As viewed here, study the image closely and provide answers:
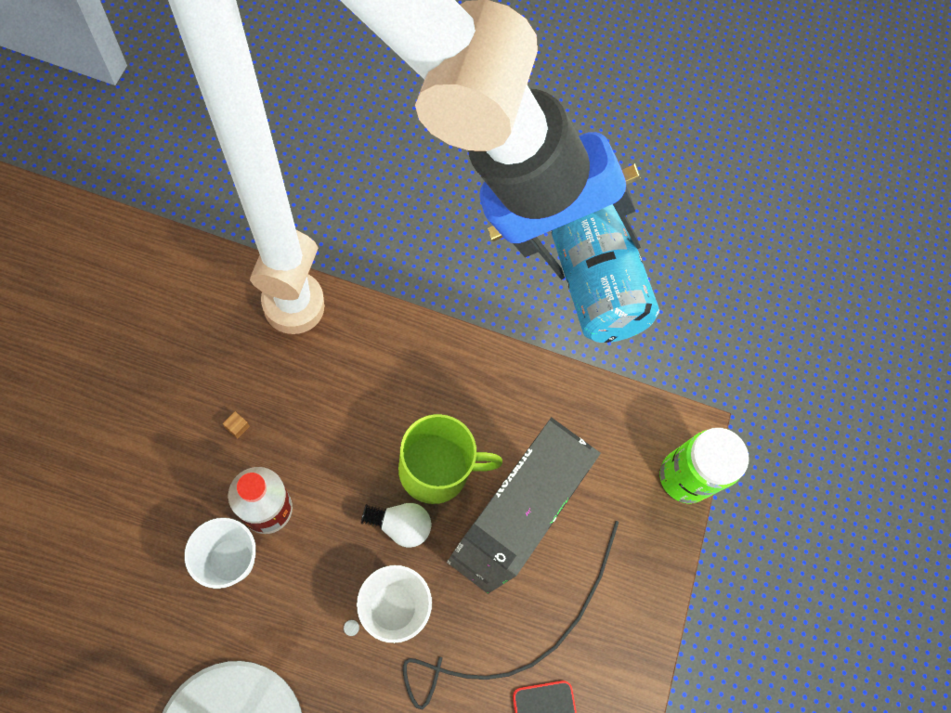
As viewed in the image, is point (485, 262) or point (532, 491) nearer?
point (532, 491)

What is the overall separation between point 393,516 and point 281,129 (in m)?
1.287

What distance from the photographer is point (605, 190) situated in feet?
2.098

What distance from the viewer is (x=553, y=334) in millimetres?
1890

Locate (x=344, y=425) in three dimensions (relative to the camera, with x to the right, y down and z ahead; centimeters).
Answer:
(-16.9, 8.9, 107.9)

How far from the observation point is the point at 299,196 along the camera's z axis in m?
1.940

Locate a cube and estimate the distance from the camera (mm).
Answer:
(236,424), 1042 mm

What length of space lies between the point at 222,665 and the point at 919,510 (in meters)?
1.547

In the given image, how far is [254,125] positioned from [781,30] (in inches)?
77.90

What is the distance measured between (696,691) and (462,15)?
1.517 meters

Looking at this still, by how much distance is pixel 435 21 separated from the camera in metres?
0.487

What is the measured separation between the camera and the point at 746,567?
1756 mm

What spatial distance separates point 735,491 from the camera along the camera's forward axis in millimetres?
1810

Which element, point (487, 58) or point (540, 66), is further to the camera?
point (540, 66)

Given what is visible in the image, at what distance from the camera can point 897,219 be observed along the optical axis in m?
2.102

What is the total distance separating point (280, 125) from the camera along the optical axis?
6.557 feet

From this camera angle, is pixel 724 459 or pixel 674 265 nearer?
pixel 724 459

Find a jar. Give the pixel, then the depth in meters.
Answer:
(704, 465), 0.979 meters

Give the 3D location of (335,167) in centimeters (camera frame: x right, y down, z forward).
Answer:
(-33.0, -44.6, 197.6)
